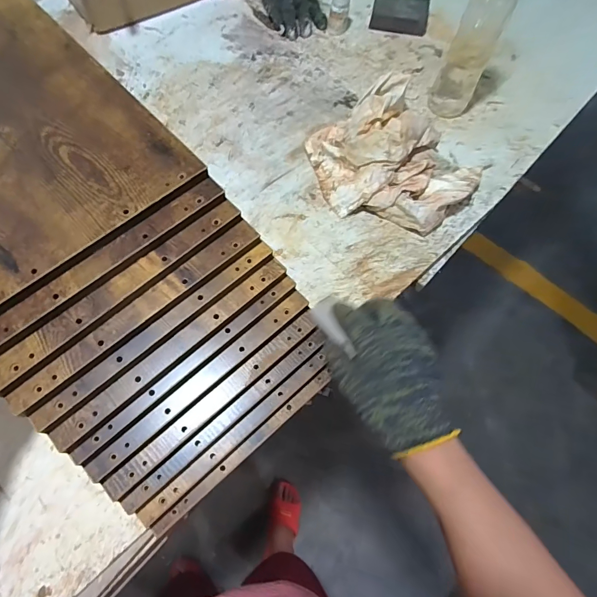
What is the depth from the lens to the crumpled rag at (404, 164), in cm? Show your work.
Opposite edges: (350, 111), (439, 226)
Real size across the line of sight ≈ 20.7 cm
Apparent size = √((439 - 350)² + (226 - 111)²) = 145 px
Focal length ≈ 370 px
Depth = focal length · real size / apparent size = 370 · 20.7 / 145 = 52.8 cm
